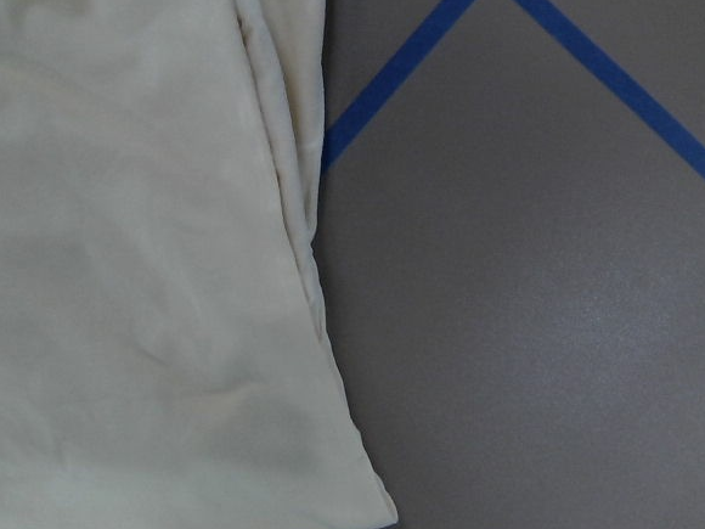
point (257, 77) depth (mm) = 227
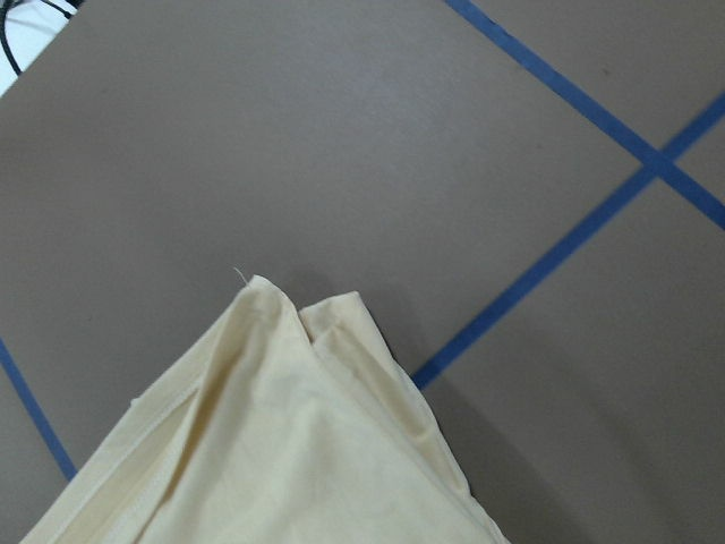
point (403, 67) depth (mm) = 338
